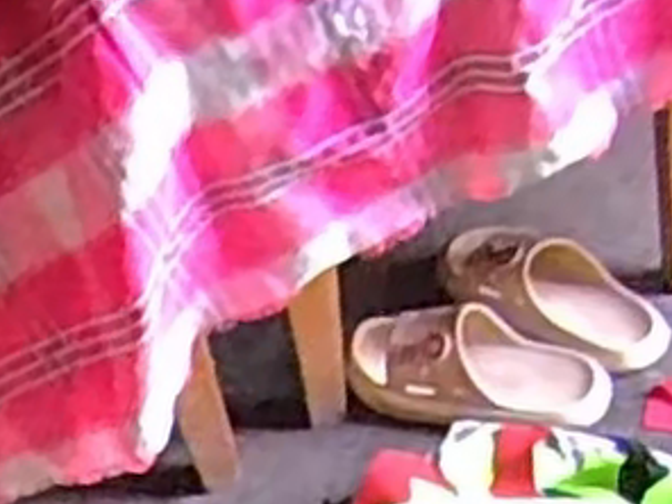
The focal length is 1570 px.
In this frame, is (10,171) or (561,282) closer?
(10,171)

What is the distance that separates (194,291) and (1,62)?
19.5 cm

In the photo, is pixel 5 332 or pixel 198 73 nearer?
pixel 198 73

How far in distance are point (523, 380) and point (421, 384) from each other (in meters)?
0.084

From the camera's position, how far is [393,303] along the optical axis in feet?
4.626

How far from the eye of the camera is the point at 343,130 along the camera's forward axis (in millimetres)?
982

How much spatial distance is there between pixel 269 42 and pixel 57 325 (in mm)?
257

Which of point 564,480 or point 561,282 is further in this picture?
point 561,282

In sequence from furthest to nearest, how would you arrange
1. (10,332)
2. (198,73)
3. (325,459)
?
1. (325,459)
2. (10,332)
3. (198,73)

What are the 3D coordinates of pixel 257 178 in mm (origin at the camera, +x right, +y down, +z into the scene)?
(-48, -46, 991)

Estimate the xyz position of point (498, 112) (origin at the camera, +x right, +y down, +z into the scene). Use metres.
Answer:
(0.103, -0.089, 1.001)

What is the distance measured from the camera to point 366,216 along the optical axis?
103.6cm

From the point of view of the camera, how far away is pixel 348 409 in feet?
4.263

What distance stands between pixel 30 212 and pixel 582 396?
1.665ft

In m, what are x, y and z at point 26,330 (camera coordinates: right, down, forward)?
(-0.202, 0.052, 1.057)

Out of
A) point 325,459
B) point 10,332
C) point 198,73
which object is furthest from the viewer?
point 325,459

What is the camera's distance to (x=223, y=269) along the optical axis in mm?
1032

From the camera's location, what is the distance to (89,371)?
1.068 meters

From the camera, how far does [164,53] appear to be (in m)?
0.913

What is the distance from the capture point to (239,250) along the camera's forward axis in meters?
1.028

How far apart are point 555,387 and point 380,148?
371 millimetres

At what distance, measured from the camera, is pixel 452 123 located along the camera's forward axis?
39.41 inches

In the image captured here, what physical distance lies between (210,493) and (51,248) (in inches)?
12.97
